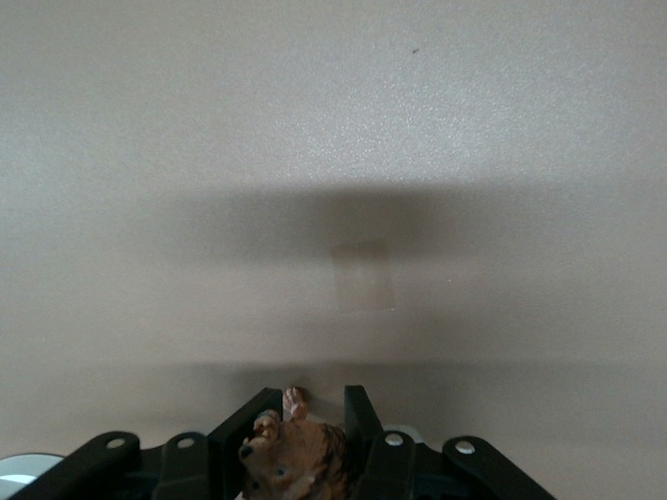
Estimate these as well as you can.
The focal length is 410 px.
The lion statue at [294, 458] vs the point at [112, 268], which is nearer the lens?
The lion statue at [294, 458]
What distance is the point at [1, 239] from the camera at?
18.3 cm
Length of the straight line joining the lion statue at [294, 458] and the point at [1, 239]?
16.8 cm
Say which is nearer to the lens: the point at [64, 257] or the point at [194, 44].
The point at [194, 44]
What distance separates the point at [613, 273] from the camera?
15.5 cm
How far does the camera sit from the point at [82, 157]?
17.1 cm
Please tell me the depth of the point at [423, 227] as seen from the camera.
16.1 cm
